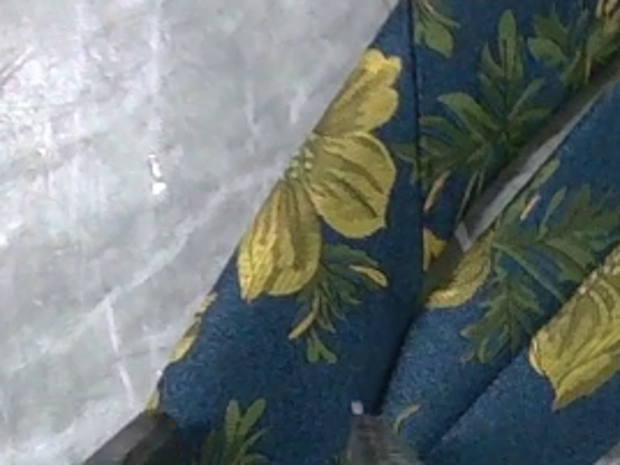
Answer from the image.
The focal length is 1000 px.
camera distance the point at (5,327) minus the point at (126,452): 7.0cm.
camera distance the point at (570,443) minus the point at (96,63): -2.8cm.
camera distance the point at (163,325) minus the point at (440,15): 2.9cm.
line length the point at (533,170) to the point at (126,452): 8.6cm.
